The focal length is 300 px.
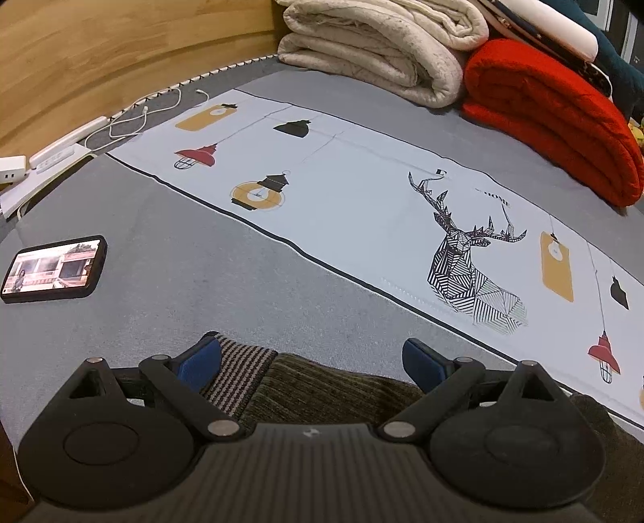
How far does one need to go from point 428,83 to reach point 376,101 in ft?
0.528

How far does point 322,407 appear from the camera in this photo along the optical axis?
152mm

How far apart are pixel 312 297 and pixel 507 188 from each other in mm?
401

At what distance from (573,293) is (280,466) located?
1.408ft

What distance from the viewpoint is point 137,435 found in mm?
52

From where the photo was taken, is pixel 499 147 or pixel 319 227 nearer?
pixel 319 227

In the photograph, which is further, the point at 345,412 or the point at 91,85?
the point at 91,85

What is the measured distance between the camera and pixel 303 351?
9.21 inches

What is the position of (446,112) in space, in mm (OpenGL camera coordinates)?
(323, 397, -620)

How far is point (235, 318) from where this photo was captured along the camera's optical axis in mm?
246

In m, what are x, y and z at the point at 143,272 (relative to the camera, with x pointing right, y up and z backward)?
(-0.171, 0.001, -0.267)

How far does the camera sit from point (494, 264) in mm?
311

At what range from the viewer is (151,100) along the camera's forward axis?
0.542 metres

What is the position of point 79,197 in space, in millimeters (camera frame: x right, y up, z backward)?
(-343, 110, -329)

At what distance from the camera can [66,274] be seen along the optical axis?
0.805 ft

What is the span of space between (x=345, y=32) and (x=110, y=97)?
604mm

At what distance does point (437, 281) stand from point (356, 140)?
11.17 inches

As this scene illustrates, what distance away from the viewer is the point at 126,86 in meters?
0.488

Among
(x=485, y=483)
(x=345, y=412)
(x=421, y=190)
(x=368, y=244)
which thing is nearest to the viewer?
(x=485, y=483)

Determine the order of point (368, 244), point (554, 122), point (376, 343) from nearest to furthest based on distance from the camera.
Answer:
point (376, 343)
point (368, 244)
point (554, 122)

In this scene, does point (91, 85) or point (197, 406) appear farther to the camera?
point (91, 85)

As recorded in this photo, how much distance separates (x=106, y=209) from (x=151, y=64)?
0.464 meters

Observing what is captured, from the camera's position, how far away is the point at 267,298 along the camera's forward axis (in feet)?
0.857
